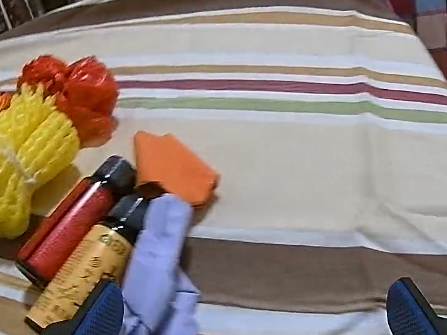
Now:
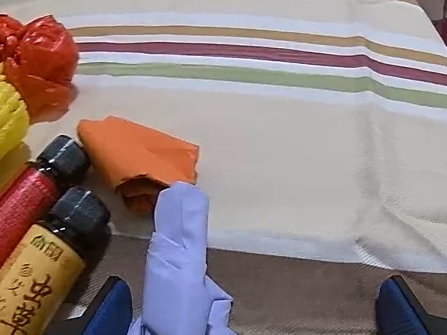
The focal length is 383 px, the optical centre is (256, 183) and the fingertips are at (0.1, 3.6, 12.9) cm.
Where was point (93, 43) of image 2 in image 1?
[126, 81]
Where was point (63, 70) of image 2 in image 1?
[106, 103]
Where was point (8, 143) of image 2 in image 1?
[62, 162]
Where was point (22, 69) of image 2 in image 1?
[70, 101]
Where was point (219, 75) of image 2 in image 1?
[238, 106]
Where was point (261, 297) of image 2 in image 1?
[278, 278]
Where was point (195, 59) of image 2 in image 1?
[217, 93]
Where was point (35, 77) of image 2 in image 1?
[82, 109]
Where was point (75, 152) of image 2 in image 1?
[125, 169]
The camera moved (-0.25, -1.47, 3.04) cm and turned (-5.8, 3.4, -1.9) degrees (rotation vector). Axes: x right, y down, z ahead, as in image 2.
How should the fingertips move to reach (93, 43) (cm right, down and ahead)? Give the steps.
Match in image 1: (126, 81)
Lens distortion: too large to triangulate
Depth by eye: about 21.3 cm
Right of the camera: about -10.2 cm
Down from the camera: about -8.8 cm
From the fingertips = (right, down, depth) - fingertips = (-10.2, -8.8, 21.3) - (0.1, 3.6, 12.9) = (-10.3, -12.4, 8.4) cm
Is that point where the fingertips would close? no
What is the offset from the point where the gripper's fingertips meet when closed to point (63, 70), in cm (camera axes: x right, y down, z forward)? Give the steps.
Match in image 1: (106, 103)
Lens distortion: too large to triangulate
Depth by eye: about 17.2 cm
Right of the camera: about -9.9 cm
Down from the camera: about -5.8 cm
From the fingertips = (right, down, depth) - fingertips = (-9.9, -5.8, 17.2) - (0.1, 3.6, 12.9) = (-10.0, -9.4, 4.3) cm
Is that point where the fingertips would close? no
